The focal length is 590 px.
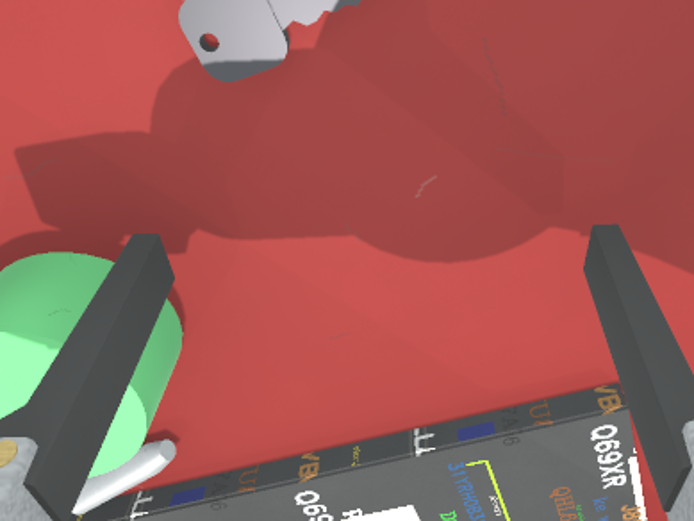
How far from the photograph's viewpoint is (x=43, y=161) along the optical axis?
148 mm

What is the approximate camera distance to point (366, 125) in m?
0.136

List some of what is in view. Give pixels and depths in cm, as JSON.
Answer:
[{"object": "key", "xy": [266, 16], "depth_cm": 11.9}, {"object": "plug", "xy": [125, 475], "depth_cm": 20.4}, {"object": "cylinder", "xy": [24, 345], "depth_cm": 14.4}]

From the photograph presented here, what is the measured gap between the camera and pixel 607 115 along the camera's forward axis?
0.129 m

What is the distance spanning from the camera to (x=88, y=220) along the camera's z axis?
157 mm

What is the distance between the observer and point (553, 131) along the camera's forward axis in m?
0.133

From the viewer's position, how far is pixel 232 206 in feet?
0.498

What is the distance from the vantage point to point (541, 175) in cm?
14.0

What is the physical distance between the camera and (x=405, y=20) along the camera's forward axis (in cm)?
12.0
